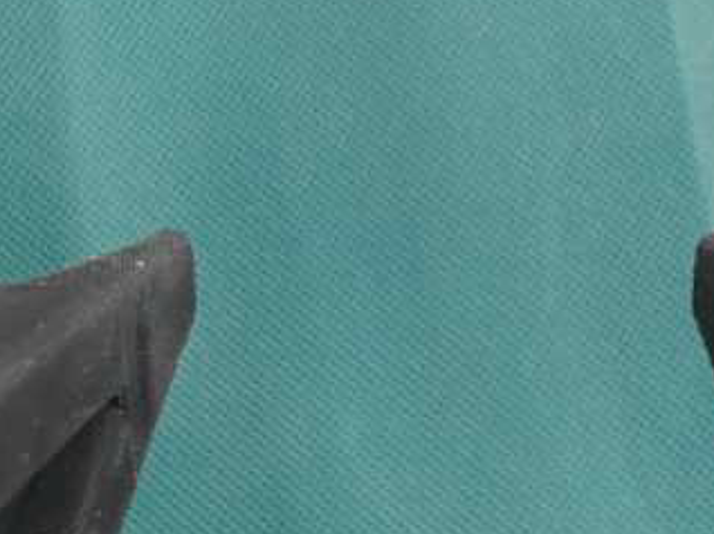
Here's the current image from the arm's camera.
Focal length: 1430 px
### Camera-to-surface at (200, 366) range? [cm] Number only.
23.8

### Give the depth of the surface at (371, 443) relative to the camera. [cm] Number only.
23.5

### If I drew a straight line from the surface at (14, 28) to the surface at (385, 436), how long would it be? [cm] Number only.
9.4

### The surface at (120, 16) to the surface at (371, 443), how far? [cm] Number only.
8.4

